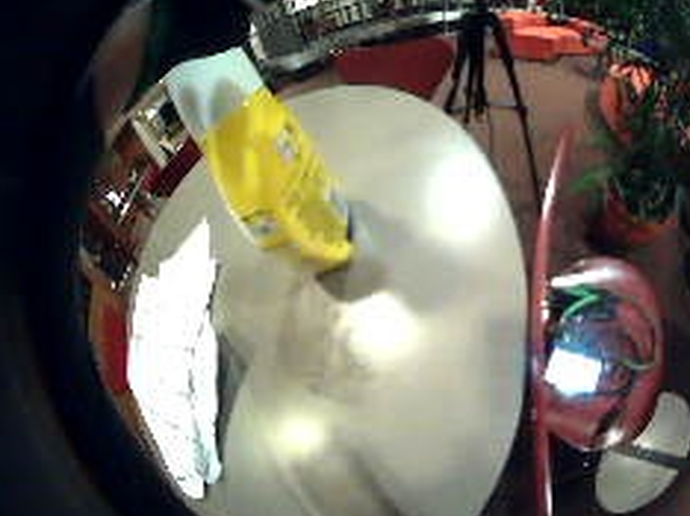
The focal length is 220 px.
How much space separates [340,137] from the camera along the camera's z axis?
0.308m

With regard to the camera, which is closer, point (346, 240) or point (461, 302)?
point (461, 302)

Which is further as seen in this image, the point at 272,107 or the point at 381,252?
the point at 381,252

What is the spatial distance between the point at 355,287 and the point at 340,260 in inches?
1.07

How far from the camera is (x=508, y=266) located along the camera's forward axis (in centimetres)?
14.8

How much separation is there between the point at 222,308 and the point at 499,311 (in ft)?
0.962

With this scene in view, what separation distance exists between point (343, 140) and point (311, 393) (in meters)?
0.313

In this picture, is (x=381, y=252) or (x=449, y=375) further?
(x=381, y=252)

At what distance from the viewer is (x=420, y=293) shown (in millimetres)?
176

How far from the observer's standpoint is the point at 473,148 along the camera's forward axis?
21.2cm

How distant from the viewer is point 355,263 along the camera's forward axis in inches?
8.37

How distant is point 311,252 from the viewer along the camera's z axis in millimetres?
175

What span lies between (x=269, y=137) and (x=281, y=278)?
0.152m

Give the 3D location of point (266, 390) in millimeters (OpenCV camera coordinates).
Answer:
(-81, 128, 199)

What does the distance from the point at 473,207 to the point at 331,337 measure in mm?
177

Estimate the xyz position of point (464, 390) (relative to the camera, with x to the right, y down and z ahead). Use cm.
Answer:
(7.8, 9.8, 13.1)

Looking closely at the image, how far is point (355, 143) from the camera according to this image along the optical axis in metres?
0.288

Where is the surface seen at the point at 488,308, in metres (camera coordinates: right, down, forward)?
(0.106, 0.042, 0.146)

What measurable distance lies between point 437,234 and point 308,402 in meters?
0.190

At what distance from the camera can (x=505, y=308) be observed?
13.9 centimetres

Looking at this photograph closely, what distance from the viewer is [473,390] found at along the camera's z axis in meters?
0.128
